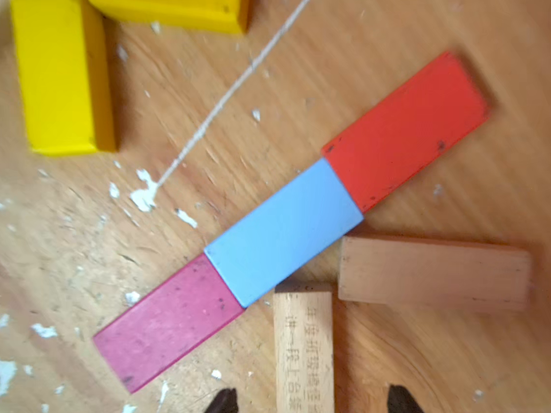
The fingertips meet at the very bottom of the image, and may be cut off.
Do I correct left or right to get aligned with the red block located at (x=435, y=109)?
right

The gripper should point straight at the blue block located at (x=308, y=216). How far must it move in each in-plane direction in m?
0.003 left, then 0.030 up

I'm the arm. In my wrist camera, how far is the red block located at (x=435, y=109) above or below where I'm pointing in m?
0.067 up

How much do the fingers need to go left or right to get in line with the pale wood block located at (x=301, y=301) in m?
0.006 left

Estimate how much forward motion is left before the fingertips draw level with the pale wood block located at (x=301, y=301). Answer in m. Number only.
0.045

